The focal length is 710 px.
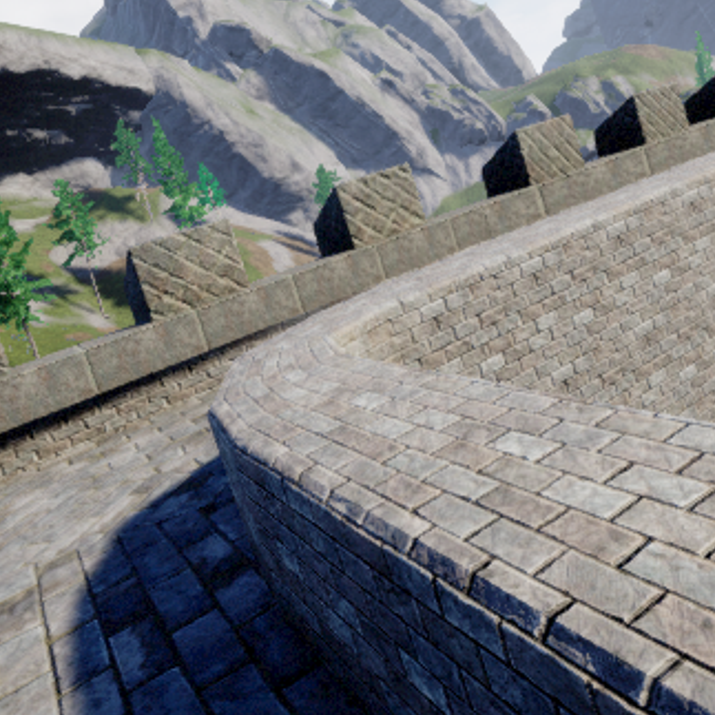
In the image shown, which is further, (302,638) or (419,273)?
(419,273)

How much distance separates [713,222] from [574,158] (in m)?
5.03

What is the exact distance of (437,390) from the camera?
3261 millimetres

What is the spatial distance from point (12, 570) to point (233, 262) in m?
4.74

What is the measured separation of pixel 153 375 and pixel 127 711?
5.59 meters

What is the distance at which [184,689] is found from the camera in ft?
12.0

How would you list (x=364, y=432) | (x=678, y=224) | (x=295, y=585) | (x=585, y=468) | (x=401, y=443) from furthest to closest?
(x=678, y=224)
(x=295, y=585)
(x=364, y=432)
(x=401, y=443)
(x=585, y=468)

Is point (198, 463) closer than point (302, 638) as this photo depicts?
No

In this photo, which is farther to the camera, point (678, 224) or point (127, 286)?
point (127, 286)

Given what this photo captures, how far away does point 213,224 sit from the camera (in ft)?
30.5

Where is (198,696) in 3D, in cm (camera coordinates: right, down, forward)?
(-71, 149, 361)

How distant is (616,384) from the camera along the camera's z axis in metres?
6.78

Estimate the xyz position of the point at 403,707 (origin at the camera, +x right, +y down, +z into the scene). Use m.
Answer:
(0.17, 1.13, 2.63)

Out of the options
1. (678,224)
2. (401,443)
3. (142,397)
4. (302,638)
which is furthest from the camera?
(142,397)

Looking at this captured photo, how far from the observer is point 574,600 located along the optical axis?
65.1 inches

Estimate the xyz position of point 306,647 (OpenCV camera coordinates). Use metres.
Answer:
(-0.23, 1.31, 3.64)

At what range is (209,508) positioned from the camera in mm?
5731

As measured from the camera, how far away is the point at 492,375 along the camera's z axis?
20.0 ft

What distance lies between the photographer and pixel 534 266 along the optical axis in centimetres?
623

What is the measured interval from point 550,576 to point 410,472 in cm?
84

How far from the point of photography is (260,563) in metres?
4.28

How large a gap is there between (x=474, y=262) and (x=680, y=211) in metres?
2.55

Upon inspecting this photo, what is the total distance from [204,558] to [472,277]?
293cm
